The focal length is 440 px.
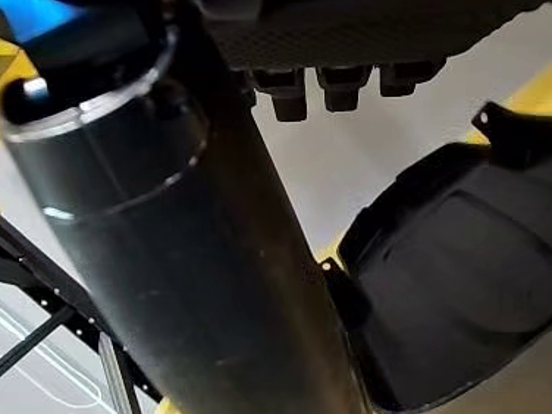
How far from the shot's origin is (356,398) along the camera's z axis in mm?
81

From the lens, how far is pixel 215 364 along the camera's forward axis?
66 millimetres

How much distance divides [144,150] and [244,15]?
0.021 meters

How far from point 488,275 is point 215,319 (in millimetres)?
124

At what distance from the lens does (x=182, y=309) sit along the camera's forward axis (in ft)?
0.200

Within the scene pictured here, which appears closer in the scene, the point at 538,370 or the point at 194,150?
the point at 194,150

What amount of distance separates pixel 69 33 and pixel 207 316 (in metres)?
0.039

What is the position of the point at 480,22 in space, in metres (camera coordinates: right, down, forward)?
(0.028, -0.026, 0.061)

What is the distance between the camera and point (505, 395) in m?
0.095

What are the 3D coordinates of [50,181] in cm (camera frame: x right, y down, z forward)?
(-2.6, -0.3, 5.3)

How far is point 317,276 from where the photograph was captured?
0.074m

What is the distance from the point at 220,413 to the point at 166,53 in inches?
2.12

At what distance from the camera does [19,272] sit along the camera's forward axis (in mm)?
637

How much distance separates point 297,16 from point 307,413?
0.202 feet

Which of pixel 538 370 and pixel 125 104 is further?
pixel 538 370

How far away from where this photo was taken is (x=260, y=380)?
0.068m

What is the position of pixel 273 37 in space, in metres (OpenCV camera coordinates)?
(0.000, -0.024, 0.063)

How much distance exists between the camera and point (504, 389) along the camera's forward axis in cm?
9.5

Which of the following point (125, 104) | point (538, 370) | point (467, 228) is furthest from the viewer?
point (467, 228)

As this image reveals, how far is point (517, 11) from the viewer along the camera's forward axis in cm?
5.9

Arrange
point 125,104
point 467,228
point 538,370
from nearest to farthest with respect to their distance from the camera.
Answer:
point 125,104, point 538,370, point 467,228

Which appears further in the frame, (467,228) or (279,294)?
(467,228)
